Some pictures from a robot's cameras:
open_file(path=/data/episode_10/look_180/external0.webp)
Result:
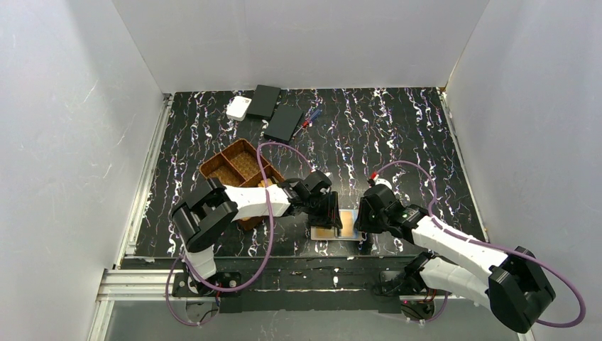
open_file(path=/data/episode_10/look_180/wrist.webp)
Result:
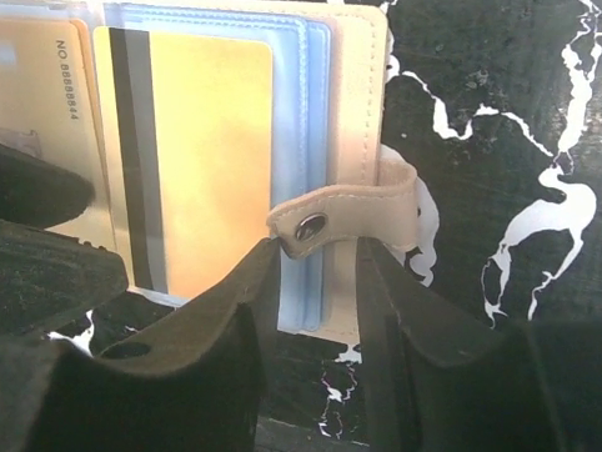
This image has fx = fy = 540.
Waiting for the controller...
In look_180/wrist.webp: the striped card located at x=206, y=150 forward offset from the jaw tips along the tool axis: 2.7 cm
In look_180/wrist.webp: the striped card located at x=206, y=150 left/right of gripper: left
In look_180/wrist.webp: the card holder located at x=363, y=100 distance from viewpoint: 14.5 cm
